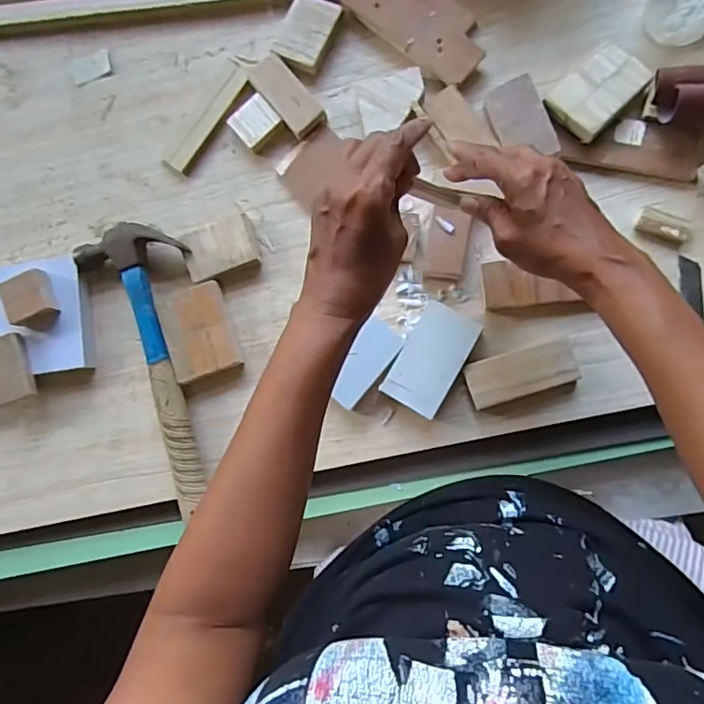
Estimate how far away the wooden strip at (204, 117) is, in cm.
52.0
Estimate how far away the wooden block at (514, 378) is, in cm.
45.6
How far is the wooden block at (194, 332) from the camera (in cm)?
49.7
